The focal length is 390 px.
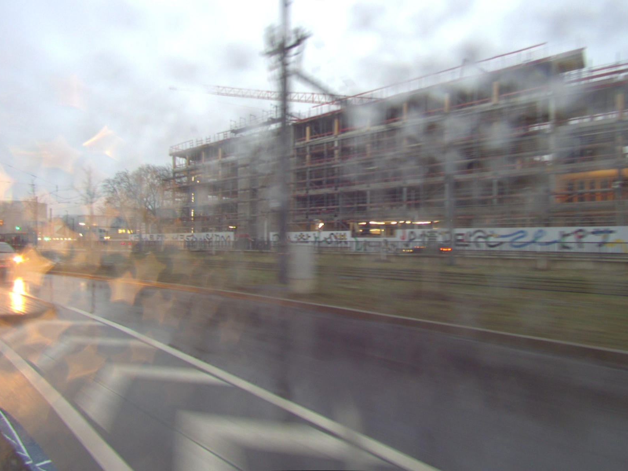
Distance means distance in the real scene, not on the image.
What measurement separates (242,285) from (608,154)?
3937 centimetres

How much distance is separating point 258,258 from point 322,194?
24.7 meters

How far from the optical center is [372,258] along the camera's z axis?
99.1ft

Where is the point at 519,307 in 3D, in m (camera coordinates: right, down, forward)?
(4.12, 1.40, 7.79)

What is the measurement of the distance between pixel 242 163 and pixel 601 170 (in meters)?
49.7

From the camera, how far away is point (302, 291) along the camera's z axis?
9658 millimetres

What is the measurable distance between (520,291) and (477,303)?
471 cm

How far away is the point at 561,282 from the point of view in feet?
47.6

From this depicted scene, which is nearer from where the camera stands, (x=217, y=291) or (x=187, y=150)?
(x=217, y=291)

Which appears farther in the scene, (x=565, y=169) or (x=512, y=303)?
(x=565, y=169)

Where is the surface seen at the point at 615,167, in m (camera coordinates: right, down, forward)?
(27.10, -5.95, 34.59)

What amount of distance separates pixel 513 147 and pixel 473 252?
15.4 metres

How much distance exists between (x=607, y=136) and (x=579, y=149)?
2.51 m

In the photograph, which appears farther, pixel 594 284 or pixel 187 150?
pixel 187 150

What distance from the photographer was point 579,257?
2647 cm

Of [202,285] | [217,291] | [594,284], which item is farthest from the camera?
[594,284]

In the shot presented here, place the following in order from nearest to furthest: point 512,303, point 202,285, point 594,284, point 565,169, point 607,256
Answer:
point 512,303, point 202,285, point 594,284, point 607,256, point 565,169

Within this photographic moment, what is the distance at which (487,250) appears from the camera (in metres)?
35.7

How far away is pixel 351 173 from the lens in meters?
61.1

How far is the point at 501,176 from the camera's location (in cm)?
4013

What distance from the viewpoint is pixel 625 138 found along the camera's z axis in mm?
39227

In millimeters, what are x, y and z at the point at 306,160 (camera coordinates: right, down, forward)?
(-1061, -11090, 59519)

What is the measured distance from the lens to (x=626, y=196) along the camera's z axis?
4138 centimetres
